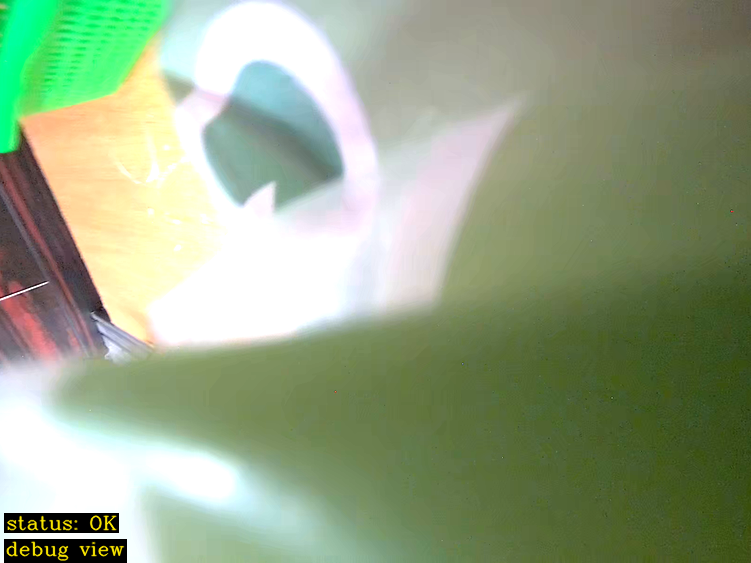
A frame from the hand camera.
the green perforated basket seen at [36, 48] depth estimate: 15 centimeters
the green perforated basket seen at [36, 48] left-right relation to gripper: left
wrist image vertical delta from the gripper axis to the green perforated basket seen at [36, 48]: 11 centimeters up
